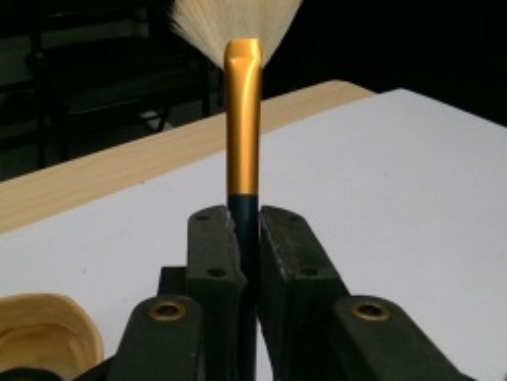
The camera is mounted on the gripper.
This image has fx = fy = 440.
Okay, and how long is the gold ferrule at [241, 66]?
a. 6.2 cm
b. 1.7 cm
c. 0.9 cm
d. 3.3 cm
d.

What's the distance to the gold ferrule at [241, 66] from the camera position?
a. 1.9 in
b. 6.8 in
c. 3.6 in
c.

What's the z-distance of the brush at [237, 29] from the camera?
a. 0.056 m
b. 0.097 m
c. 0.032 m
b.

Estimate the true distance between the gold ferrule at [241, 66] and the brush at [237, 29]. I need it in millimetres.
12 mm

